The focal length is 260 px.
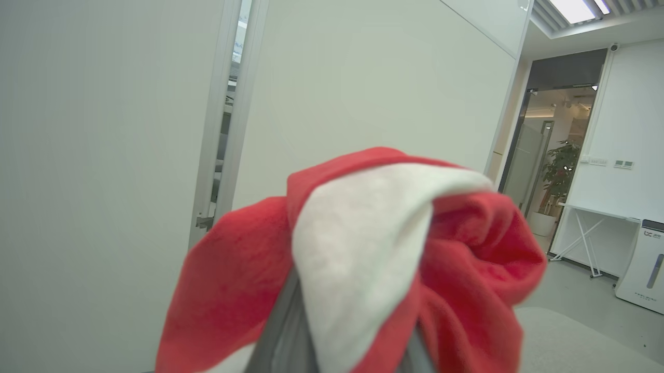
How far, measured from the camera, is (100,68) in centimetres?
43.4

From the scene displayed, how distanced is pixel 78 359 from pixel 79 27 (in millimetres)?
665

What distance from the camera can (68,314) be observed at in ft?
1.59

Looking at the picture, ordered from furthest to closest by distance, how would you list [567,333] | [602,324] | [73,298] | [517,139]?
[517,139], [602,324], [567,333], [73,298]

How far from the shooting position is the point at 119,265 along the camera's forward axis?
513 millimetres

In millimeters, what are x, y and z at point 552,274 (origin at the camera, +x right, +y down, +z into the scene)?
(2076, 839, 2337)

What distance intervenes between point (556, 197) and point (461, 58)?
4091 mm

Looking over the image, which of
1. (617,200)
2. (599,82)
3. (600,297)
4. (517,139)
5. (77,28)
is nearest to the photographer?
(77,28)

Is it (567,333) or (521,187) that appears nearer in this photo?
(567,333)

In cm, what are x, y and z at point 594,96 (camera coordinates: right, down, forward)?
(314.5, -107.9, 290.9)

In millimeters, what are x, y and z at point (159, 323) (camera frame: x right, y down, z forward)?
(-401, 319, 571)

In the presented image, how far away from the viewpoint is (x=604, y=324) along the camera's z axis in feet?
5.09

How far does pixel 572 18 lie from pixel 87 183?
404.1 centimetres

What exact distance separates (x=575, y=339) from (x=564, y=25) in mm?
3595

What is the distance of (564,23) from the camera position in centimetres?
262.9

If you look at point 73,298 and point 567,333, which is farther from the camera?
point 567,333

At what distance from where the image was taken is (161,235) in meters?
0.54

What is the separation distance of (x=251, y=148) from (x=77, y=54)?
0.34 meters

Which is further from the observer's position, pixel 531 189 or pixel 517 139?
pixel 531 189

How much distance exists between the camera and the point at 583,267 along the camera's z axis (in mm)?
2621

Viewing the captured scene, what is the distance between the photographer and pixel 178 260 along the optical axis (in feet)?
1.85

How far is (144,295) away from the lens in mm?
547

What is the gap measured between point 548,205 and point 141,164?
500.6 cm
